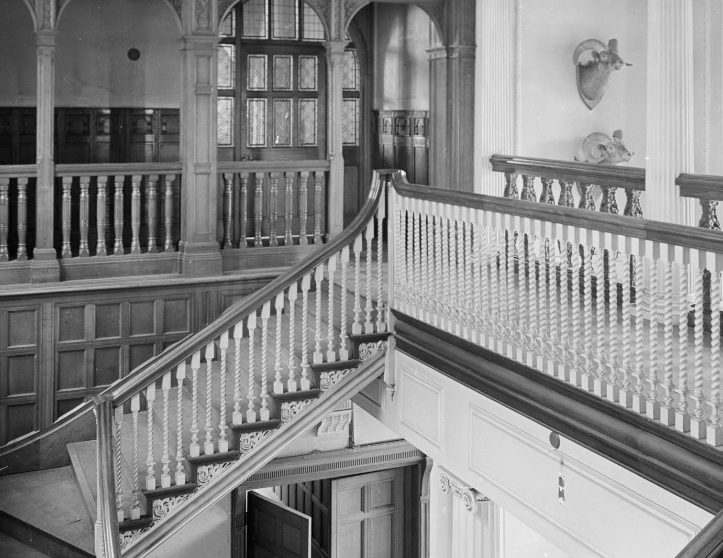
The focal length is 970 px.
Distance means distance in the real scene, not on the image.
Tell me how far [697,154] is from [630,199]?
7.64 feet

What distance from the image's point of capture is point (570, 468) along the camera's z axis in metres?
5.18

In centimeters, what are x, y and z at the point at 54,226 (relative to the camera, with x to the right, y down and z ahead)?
(-273, -47, 864)

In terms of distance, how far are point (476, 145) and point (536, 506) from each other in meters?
4.34

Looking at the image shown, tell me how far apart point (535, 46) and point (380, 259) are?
3.29 meters

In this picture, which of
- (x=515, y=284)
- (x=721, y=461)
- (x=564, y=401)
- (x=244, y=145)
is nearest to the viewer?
(x=721, y=461)

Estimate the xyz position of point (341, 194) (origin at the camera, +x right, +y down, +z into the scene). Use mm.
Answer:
(-185, -770, 8830)

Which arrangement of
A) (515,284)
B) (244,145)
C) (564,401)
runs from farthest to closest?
1. (244,145)
2. (515,284)
3. (564,401)

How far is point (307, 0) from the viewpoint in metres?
8.54

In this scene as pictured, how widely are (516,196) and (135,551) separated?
15.1 ft

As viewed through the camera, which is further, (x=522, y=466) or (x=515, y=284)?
(x=515, y=284)

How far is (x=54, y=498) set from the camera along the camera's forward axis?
7269 millimetres

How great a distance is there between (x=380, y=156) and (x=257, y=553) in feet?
14.7

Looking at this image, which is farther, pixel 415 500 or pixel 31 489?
pixel 415 500

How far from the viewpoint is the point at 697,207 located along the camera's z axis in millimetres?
6703

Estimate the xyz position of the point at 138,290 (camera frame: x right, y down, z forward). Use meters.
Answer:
(-1.84, 0.09, 8.07)

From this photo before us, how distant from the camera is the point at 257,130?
33.6ft

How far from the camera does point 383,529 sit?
9476 millimetres

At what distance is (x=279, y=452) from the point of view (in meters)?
8.23

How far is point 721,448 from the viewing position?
408 cm

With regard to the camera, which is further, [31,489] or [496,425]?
[31,489]

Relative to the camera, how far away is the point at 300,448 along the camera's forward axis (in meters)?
8.66

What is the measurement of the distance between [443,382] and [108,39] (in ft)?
17.1
